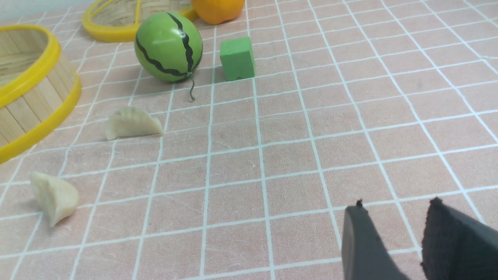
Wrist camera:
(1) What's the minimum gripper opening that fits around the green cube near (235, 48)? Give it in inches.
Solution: 1.5 in
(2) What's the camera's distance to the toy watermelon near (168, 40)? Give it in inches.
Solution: 15.2 in
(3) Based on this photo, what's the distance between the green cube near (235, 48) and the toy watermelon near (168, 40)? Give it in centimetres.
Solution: 7.5 cm
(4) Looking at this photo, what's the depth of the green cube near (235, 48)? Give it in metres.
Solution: 0.406 m
